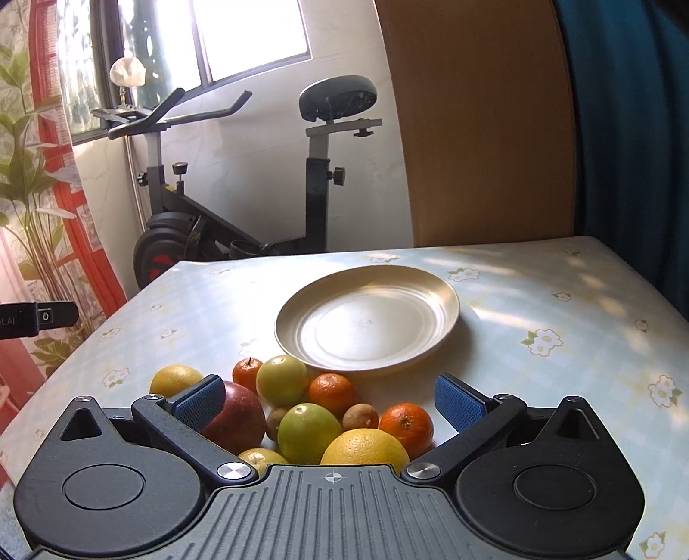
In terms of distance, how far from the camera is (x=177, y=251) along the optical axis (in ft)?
3.39

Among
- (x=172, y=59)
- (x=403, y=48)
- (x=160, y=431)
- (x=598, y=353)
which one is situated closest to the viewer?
(x=160, y=431)

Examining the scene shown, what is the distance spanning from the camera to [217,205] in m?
1.24

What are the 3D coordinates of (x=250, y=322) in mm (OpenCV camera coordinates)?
(-101, 24, 396)

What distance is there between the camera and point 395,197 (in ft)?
3.52

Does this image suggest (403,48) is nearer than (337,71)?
Yes

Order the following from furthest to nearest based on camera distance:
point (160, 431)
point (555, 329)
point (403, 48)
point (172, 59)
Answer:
point (172, 59)
point (403, 48)
point (555, 329)
point (160, 431)

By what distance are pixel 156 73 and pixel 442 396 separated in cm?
165.4

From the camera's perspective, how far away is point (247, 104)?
3.238 ft

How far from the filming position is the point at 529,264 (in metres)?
0.38

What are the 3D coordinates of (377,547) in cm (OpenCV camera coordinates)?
(0.7, 3.8, 3.9)

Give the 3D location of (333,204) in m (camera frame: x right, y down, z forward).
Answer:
(0.012, -0.356, 1.134)

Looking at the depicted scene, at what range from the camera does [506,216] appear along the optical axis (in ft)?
1.52

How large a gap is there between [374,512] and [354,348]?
26.3 cm

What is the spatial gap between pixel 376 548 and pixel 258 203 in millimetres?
1264

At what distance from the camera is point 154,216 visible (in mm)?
991

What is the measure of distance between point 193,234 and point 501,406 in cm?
104.2

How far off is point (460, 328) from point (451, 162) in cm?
28.6

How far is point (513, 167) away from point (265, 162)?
92.1 cm

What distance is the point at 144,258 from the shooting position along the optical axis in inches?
42.87

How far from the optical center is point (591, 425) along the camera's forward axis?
62mm

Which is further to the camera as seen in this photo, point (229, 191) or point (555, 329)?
point (229, 191)

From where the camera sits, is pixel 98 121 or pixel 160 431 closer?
pixel 160 431
